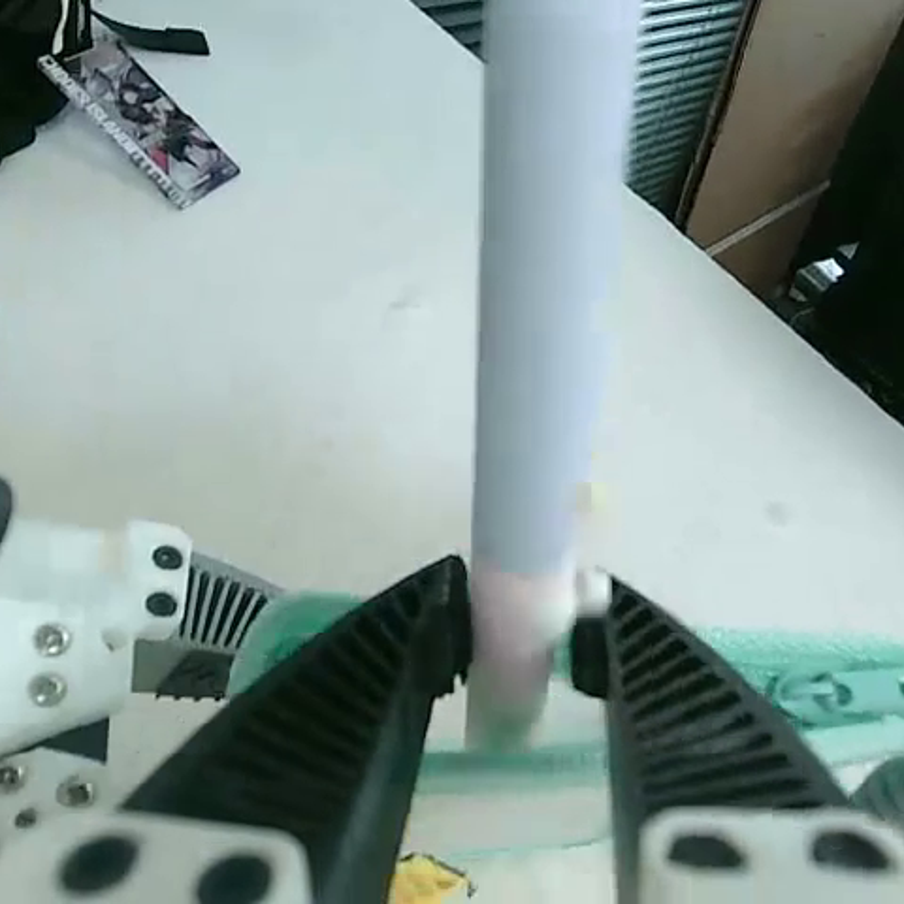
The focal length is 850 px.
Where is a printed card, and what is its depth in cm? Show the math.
Location: (140, 104)
Edges: (79, 55), (208, 192)
Span in the image = √((208 - 79)² + (192 - 55)²) = 188 px
Actual span ≈ 10.1 cm
Depth = focal length · actual span / span in the image = 850 · 10.1 / 188 = 45.7 cm
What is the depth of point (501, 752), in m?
0.138
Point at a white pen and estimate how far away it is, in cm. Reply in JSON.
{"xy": [530, 321], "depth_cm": 10.1}
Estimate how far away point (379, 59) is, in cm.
57.5
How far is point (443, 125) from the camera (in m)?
0.544
